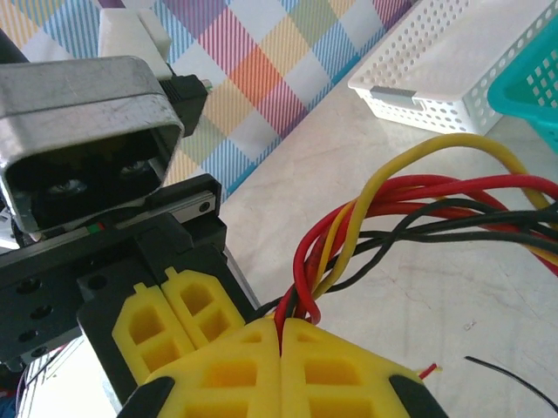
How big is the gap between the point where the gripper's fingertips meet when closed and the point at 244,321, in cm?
3.4

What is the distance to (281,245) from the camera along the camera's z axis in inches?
21.18

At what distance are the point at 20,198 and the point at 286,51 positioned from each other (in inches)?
28.31

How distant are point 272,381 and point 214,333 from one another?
6.1 cm

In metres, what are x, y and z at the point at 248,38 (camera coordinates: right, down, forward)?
(-0.051, -0.339, 0.672)

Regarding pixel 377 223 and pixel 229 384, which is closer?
pixel 229 384

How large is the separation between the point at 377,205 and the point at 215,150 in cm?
66.4

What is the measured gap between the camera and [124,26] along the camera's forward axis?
10.3 cm

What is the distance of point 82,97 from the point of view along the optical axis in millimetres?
76

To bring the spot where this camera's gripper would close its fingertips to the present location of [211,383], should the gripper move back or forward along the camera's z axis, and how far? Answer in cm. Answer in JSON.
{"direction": "back", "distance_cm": 2.2}

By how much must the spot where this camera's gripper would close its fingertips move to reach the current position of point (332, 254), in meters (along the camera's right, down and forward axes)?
(0.016, -0.021, 0.012)

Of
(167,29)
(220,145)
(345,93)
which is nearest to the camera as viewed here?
(167,29)

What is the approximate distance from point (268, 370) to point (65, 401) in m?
0.810

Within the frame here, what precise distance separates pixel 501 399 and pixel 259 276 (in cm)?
33.5

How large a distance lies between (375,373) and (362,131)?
55.3 centimetres

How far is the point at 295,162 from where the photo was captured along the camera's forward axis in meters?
0.651

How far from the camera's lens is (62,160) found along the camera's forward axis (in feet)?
0.259

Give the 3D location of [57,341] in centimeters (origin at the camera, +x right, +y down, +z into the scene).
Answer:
(-8.5, 5.2, 13.3)

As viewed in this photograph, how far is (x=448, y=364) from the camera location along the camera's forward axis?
30.4 cm

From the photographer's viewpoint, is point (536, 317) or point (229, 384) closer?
point (229, 384)

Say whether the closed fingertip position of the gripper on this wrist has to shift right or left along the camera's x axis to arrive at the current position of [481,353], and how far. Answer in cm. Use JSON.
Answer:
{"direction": "right", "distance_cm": 17.8}

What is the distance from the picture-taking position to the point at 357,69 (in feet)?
2.318

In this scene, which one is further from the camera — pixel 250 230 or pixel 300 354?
pixel 250 230

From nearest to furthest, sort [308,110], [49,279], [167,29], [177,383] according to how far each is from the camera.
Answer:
[177,383] < [49,279] < [167,29] < [308,110]

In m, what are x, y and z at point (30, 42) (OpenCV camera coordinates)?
(-0.388, -0.267, 0.540)

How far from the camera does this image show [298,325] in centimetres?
8.6

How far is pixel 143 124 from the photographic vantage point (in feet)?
0.263
